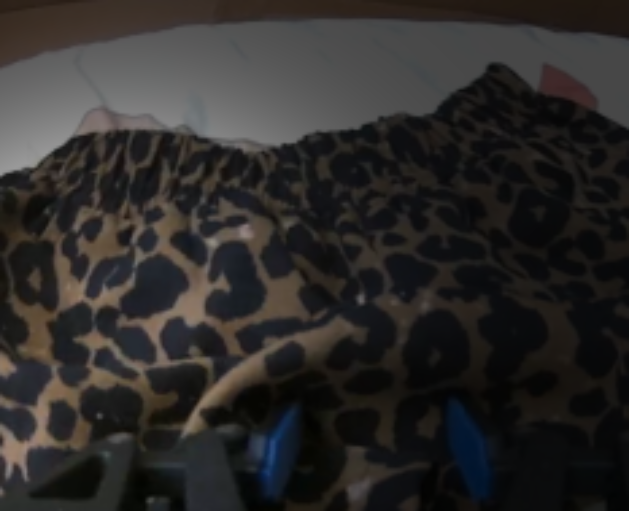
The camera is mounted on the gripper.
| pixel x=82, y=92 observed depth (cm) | 29.6 |
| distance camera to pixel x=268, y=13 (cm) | 39.2 |
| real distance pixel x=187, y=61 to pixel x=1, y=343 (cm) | 23.6 |
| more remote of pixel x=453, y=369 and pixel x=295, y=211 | pixel x=295, y=211 |
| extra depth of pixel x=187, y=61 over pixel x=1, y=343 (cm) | 16.8 |
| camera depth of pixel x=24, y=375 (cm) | 13.4 |
